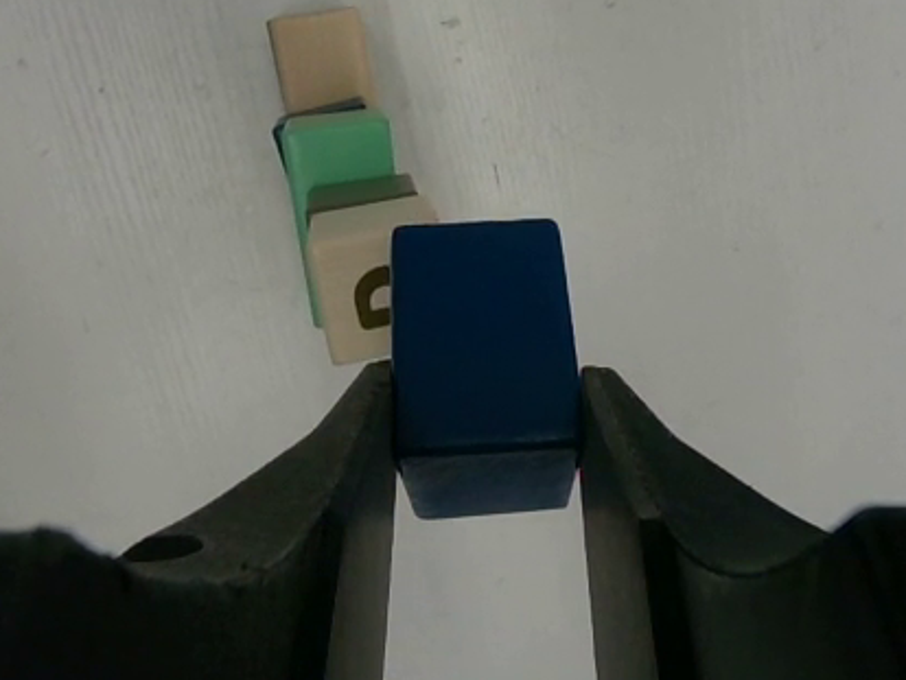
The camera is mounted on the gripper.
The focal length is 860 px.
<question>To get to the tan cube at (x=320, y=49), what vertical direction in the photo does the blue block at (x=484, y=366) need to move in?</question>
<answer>up</answer>
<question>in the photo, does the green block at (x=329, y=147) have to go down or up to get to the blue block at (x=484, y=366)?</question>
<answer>down</answer>
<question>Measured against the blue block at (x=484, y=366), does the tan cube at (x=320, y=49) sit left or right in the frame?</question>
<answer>left</answer>
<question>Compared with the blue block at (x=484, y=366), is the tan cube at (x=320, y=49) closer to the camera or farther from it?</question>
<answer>farther</answer>
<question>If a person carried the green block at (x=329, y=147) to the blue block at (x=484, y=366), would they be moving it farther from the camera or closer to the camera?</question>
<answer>closer</answer>
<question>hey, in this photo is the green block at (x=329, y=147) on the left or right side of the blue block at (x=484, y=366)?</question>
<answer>left</answer>
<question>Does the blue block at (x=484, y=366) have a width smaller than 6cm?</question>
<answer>Yes</answer>
